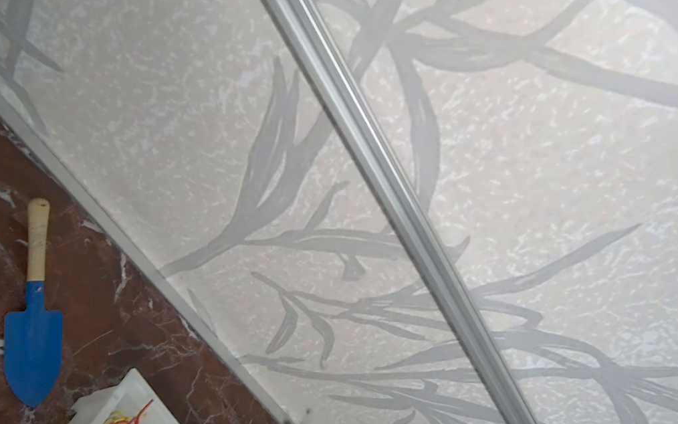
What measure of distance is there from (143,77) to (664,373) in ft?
2.45

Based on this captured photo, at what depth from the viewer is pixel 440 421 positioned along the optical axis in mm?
787

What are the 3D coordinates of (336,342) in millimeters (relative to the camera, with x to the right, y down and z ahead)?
(-8, 191, 714)

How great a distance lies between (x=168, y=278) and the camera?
686mm

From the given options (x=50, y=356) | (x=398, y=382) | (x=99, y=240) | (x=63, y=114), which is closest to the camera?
(x=50, y=356)

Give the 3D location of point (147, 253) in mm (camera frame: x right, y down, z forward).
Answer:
(-294, 58, 661)

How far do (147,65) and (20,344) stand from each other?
31.6 centimetres

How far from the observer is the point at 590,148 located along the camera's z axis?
0.48 metres

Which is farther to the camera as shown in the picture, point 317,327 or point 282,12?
point 317,327

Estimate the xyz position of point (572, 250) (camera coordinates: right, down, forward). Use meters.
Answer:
(0.267, 0.041, 0.549)

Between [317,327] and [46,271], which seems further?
[317,327]

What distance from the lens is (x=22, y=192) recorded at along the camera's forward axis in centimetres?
51.0

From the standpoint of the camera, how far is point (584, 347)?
63.2 centimetres

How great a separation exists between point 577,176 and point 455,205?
0.12 meters

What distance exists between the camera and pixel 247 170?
0.55 metres

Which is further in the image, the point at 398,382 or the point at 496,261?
the point at 398,382

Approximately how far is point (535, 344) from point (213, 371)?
469mm

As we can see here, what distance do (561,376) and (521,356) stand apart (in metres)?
0.07

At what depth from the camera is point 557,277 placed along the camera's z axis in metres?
0.57

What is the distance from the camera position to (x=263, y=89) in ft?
1.61

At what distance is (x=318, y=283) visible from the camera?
647 mm

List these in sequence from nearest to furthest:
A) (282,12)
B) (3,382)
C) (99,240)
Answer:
(282,12) → (3,382) → (99,240)

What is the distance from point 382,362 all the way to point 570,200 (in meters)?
0.36
